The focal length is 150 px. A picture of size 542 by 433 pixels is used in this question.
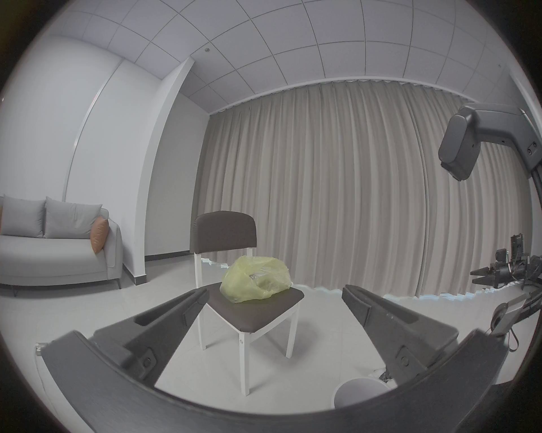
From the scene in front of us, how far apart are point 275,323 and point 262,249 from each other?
4.690 feet

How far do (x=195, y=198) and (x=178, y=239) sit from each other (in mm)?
816

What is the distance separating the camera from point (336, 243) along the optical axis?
151.7 centimetres

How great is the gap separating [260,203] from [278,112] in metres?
1.464

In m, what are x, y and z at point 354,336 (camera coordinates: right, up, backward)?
(0.582, -0.837, -0.759)

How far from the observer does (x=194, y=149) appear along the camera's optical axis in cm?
244.9

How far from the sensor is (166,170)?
200.1 cm

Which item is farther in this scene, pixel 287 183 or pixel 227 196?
pixel 227 196

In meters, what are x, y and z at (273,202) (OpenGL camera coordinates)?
(0.034, 0.194, -1.891)

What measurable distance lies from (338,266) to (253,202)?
1.359m

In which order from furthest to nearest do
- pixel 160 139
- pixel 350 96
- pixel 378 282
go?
pixel 160 139 > pixel 350 96 > pixel 378 282

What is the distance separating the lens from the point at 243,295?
490mm

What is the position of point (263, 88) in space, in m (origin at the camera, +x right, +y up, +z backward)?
(-0.128, 2.188, -1.969)

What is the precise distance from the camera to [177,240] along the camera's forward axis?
2.286m

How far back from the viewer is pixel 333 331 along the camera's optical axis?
0.850 meters

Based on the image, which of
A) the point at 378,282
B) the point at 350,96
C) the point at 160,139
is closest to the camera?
the point at 378,282

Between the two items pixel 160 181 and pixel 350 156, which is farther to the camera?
pixel 160 181

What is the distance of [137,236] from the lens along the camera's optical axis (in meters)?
1.134

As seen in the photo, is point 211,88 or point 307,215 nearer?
point 307,215

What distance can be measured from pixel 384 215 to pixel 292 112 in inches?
72.73

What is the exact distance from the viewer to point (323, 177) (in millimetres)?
1636

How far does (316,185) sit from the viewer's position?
5.540 feet

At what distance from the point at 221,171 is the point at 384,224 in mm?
2419
